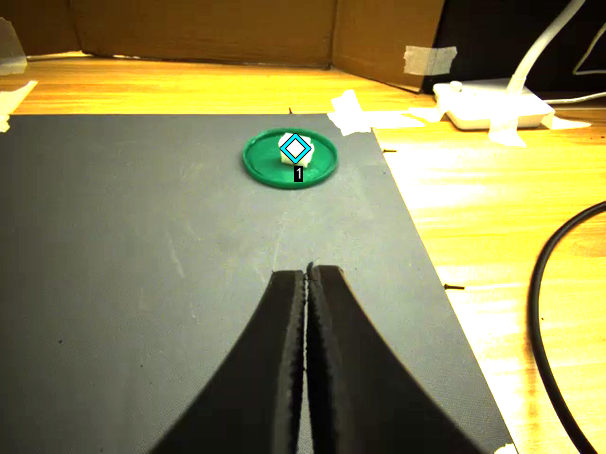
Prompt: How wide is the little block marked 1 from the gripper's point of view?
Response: 1.3 inches

